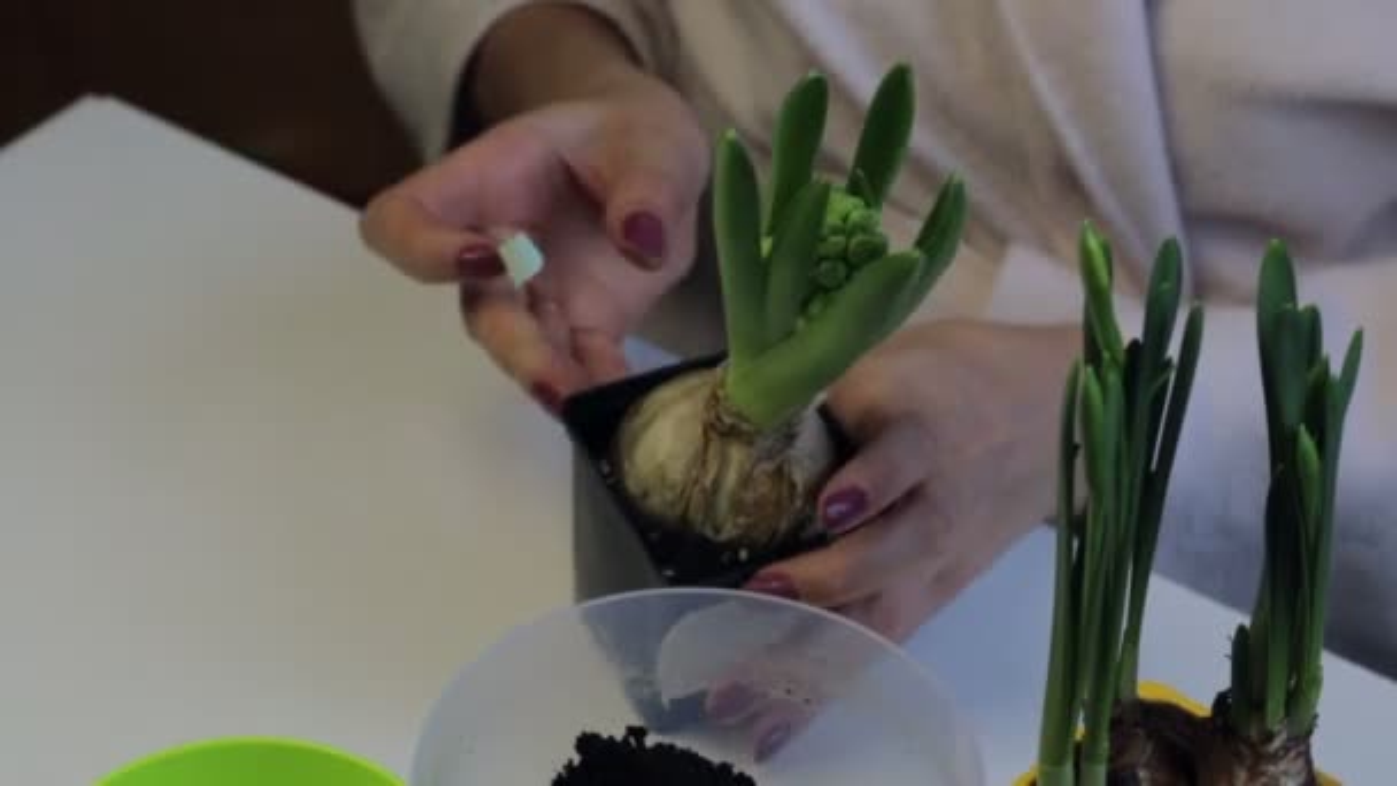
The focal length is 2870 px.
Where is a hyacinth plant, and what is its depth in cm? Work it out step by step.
Location: (784, 322)
Edge pixels: (697, 534), (899, 65)
Span in pixels = √((899 − 697)² + (534 − 65)²) = 511 px
Physical span ≈ 13.6 cm
Distance = focal length × physical span ÷ span in pixels = 2870 × 13.6 ÷ 511 = 76.4 cm
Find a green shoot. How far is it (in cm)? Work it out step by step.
Location: (1290, 509)
Edge pixels: (1280, 729), (1290, 256)
Span in pixels = √((1290 − 1280)² + (729 − 256)²) = 473 px
Physical span ≈ 10.7 cm
Distance = focal length × physical span ÷ span in pixels = 2870 × 10.7 ÷ 473 = 64.9 cm
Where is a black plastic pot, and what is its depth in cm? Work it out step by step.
Location: (642, 538)
Edge pixels: (619, 382), (674, 727)
Span in pixels = √((674 − 619)² + (727 − 382)²) = 349 px
Physical span ≈ 10.0 cm
Distance = focal length × physical span ÷ span in pixels = 2870 × 10.0 ÷ 349 = 82.2 cm
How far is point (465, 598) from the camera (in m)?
0.912
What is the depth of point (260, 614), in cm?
90.5
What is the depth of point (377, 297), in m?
1.039
